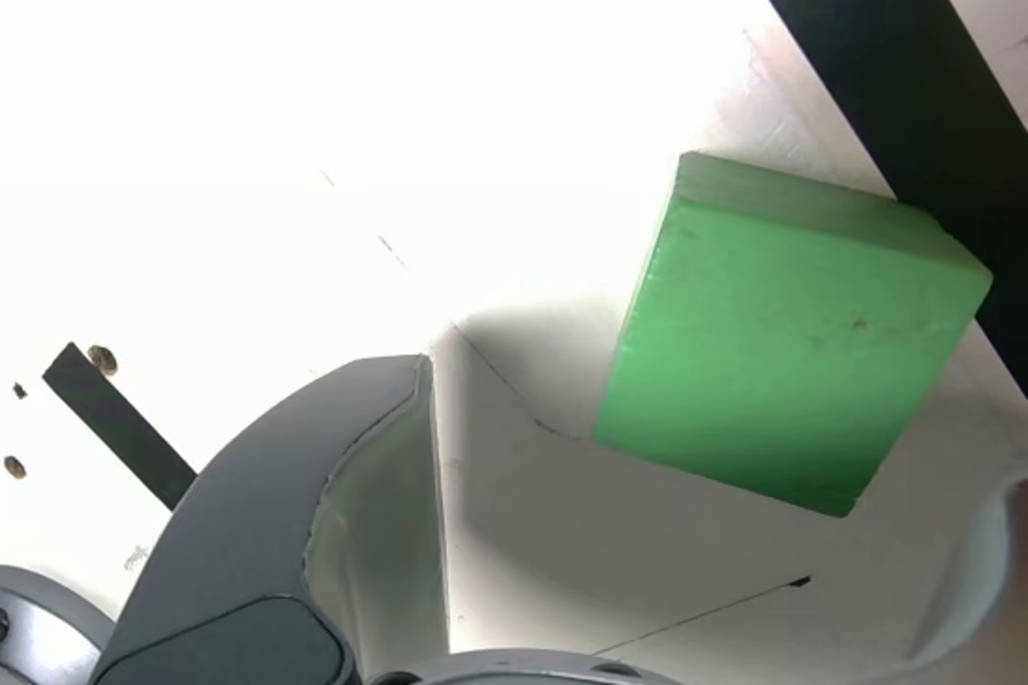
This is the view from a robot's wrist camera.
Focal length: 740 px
Q: How wide is the green cube @ (807, 336), so I know how far to open the claw? No need to be exact. Answer in a sentence.
A: The estimated width of the green cube @ (807, 336) is 40 millimetres.
Q: Range to the green cube @ (807, 336)? No need to be exact. Answer in a sentence.
A: The distance from the camera to the green cube @ (807, 336) is 99 millimetres.
